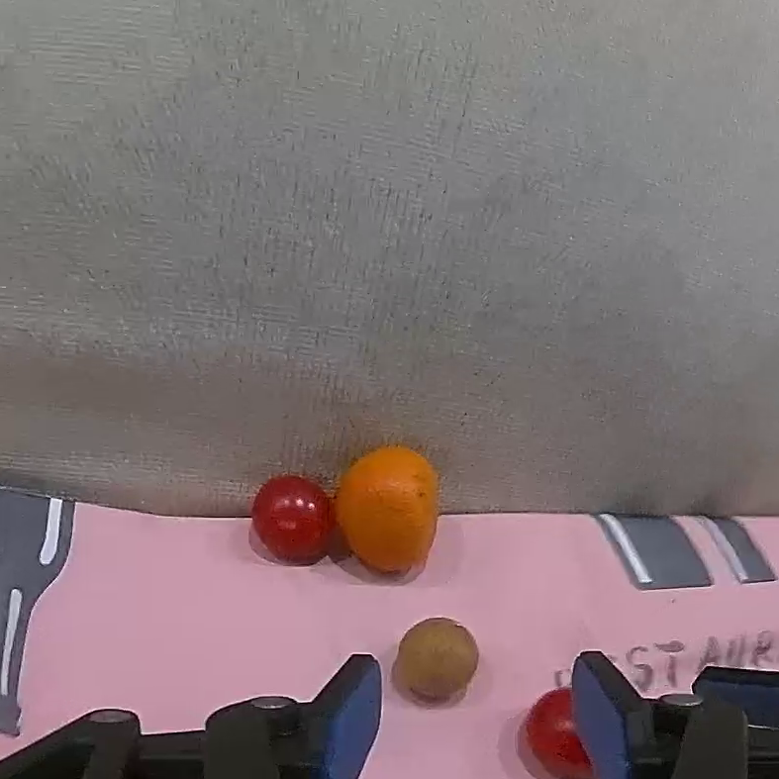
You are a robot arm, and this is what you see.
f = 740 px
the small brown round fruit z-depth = 226 mm.
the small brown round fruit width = 26 mm.
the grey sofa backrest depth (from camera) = 218 mm.
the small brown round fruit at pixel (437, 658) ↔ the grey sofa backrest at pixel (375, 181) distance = 152 mm.
